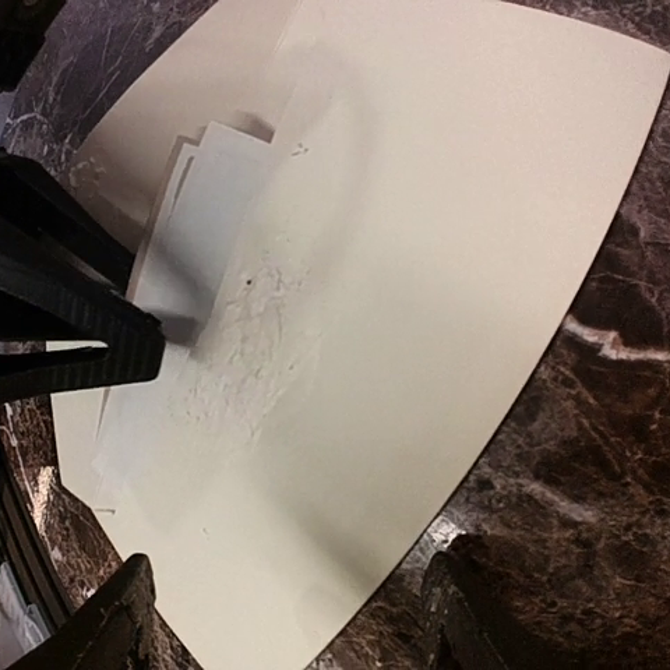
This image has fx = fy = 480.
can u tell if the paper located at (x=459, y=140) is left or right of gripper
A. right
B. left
A
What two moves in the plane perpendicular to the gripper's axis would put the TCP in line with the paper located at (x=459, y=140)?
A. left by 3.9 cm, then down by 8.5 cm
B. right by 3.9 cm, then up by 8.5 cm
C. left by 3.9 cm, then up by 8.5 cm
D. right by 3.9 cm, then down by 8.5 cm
B
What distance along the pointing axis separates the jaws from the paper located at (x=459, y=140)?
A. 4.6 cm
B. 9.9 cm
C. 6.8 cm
A
